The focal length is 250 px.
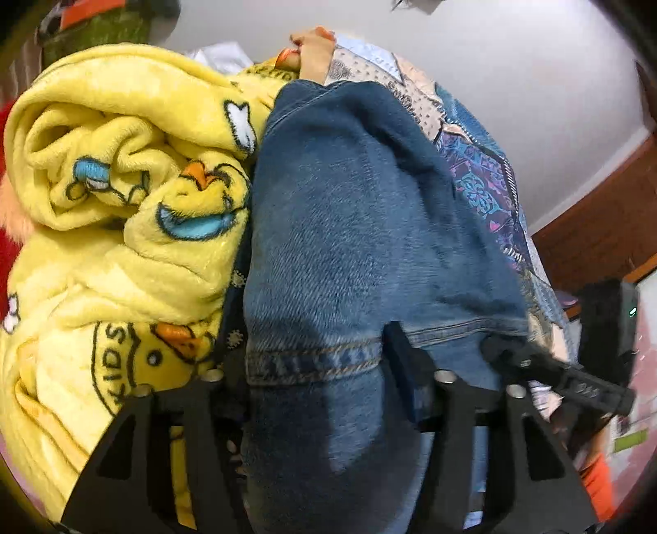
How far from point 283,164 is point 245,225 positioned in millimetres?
53

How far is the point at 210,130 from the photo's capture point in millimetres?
138

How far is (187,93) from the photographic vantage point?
12.3 cm

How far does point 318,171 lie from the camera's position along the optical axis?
0.396 ft

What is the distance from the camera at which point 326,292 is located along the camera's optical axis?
0.324ft

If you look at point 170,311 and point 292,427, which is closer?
point 292,427

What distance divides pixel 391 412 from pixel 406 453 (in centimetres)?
2.5

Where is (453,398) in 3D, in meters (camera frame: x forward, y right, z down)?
(0.064, 0.039, 0.042)

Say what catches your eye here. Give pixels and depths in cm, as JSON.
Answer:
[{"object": "yellow duck-print blanket", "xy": [123, 206], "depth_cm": 11.6}]

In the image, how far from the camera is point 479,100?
0.979 metres

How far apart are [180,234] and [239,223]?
0.134ft

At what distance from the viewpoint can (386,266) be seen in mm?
114

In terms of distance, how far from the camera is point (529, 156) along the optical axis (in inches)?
47.92

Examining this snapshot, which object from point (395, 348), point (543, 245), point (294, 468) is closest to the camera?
point (294, 468)

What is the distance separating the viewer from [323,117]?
131mm

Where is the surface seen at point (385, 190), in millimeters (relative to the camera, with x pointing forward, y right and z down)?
(127, 30, -39)

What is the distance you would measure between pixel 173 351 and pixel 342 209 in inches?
4.97

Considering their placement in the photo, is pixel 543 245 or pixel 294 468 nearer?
pixel 294 468
